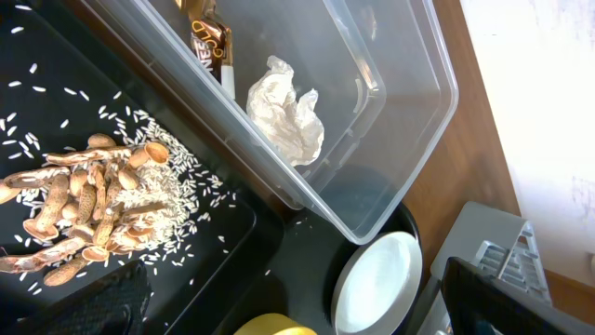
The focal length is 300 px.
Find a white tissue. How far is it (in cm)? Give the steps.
Position in the image: (285, 119)
Edge pixels: (260, 80), (321, 146)
Size in pixels = sqrt((321 - 260)**2 + (146 - 80)**2) = 90 px
Actual size ~ 7.3 cm
Distance from the camera = focal length * actual size / size in pixels = 300 * 7.3 / 90 = 24.3 cm
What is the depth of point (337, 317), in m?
0.416
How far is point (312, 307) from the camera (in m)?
0.386
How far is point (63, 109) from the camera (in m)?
0.201
